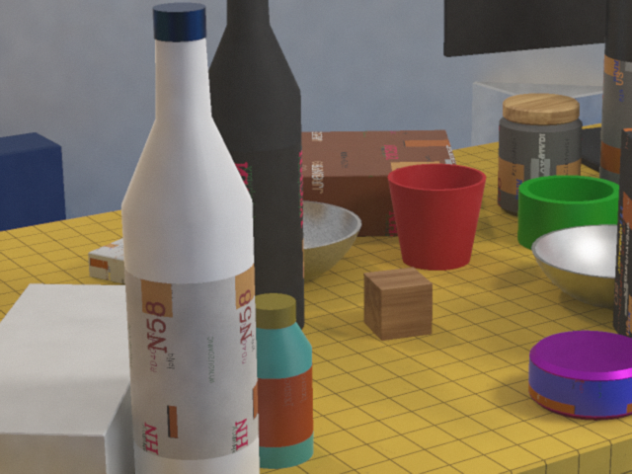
Q1. How wide should I open the fingers to get around the cube near (398, 303)? In meters, please. Format: JSON
A1. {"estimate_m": 0.06}

Q2. I'd like to know the width of the cup near (436, 213). In meters, please. Format: JSON
A2. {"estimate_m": 0.07}

Q3. How much distance separates the camera from the cube near (398, 303)? In meters, please. Format: JSON
A3. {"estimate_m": 1.24}

Q4. How far apart, point to point, are the cube near (398, 303) and the roll of tape near (564, 213)? In meters, please. Format: JSON
A4. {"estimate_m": 0.24}

